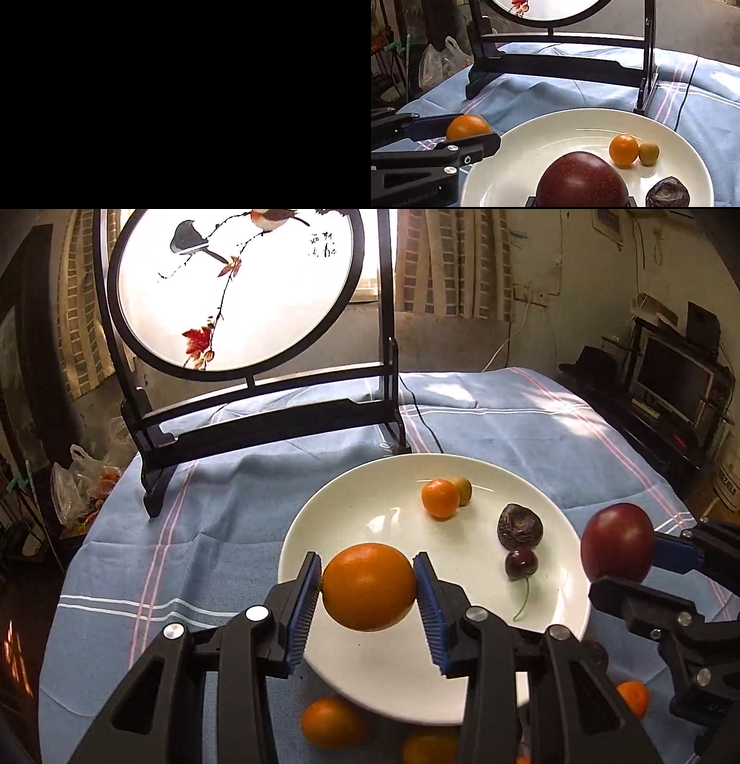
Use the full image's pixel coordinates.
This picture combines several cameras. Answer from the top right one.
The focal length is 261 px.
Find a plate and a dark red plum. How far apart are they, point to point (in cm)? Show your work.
Plate: pixel (496, 189), depth ≈ 27.9 cm
Dark red plum: pixel (581, 196), depth ≈ 10.0 cm
Gap in the image plane ≈ 10.2 cm
Depth gap = 27.9 − 10.0 = 17.9 cm
Distance = √(gap in the image plane² + depth gap²) = √(10.2² + 17.9²) = 20.6 cm
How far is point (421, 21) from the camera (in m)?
1.31
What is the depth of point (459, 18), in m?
1.39
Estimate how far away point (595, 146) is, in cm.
33.0
